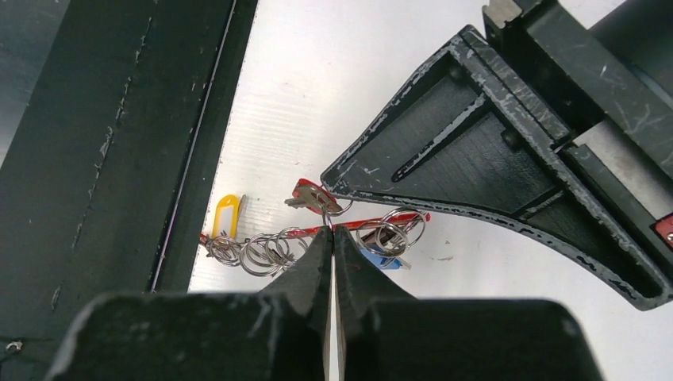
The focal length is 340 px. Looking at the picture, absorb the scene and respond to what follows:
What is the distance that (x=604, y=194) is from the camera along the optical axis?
3.78 inches

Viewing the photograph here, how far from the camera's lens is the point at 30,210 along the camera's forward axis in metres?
0.268

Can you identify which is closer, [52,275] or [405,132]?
[405,132]

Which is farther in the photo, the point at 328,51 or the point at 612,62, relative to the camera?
the point at 328,51

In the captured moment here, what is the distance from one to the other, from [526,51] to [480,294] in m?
0.291

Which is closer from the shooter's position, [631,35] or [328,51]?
[631,35]

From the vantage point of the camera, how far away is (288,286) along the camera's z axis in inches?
3.27

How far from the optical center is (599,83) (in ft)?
0.302

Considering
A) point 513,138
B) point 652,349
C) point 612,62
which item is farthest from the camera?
point 652,349

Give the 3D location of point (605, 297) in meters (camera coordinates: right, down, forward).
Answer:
(0.302, 0.117, 0.381)

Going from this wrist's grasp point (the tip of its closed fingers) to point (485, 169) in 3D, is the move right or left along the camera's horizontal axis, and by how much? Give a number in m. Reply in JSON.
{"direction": "right", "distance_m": 0.056}

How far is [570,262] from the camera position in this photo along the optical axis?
0.377m

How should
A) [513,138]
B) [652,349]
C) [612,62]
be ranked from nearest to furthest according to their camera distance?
[612,62] → [513,138] → [652,349]

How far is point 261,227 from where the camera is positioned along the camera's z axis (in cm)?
30.6

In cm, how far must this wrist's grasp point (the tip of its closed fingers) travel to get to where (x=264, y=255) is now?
16.4

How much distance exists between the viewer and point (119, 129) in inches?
11.53

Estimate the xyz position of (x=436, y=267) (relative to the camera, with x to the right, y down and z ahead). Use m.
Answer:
(0.098, 0.073, 0.338)

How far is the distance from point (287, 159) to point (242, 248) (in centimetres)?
9.1

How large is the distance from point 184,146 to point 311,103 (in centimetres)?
12.5

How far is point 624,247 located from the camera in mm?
97

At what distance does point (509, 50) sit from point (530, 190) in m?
0.047

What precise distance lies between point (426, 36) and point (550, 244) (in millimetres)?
333

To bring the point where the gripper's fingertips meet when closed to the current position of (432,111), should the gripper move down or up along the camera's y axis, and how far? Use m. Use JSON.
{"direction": "up", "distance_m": 0.050}

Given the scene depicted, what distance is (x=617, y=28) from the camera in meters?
0.101

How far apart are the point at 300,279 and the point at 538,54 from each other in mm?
97

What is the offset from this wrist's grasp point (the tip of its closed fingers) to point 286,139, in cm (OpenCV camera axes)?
(-4.6, -6.9, 17.6)

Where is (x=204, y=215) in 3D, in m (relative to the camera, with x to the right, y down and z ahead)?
(-0.116, 0.019, 0.298)
